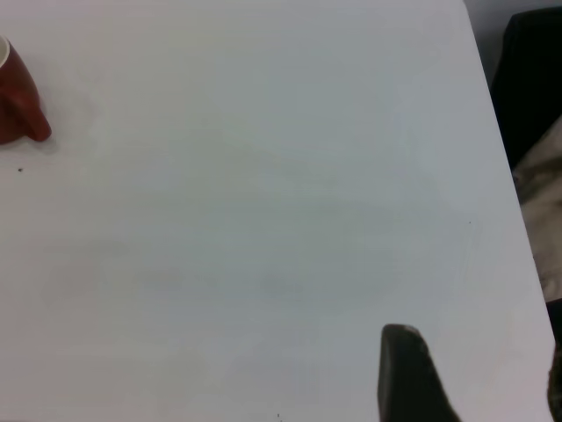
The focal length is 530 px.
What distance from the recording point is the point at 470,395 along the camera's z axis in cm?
45.2

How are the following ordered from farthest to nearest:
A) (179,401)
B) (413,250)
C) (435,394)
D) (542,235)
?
(542,235), (413,250), (179,401), (435,394)

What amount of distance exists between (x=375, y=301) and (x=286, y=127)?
215 mm

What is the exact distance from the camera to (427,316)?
48.6 centimetres

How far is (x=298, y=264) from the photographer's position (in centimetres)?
50.5

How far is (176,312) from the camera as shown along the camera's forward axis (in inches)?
18.66

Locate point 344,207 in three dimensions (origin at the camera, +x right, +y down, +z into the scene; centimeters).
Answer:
(6.9, -0.9, 54.0)

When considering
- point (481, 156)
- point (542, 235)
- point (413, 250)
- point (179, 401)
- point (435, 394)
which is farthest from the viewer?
point (542, 235)

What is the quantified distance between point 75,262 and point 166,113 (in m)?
0.19

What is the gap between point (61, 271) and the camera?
1.599 ft

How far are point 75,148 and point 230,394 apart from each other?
0.30m

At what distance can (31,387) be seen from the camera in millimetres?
436

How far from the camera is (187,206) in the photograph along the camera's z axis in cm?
53.0

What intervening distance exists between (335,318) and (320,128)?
0.22 m

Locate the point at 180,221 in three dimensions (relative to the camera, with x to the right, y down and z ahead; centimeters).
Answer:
(-9.3, 0.6, 52.0)

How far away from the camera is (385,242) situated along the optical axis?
20.56 inches

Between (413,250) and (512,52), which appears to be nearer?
(413,250)

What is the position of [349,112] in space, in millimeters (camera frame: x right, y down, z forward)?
(83, -116, 604)

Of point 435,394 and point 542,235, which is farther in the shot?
point 542,235

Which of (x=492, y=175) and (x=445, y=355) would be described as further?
(x=492, y=175)

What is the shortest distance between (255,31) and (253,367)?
412mm

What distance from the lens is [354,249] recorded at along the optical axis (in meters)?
0.52

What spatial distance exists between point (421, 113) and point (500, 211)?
142 mm
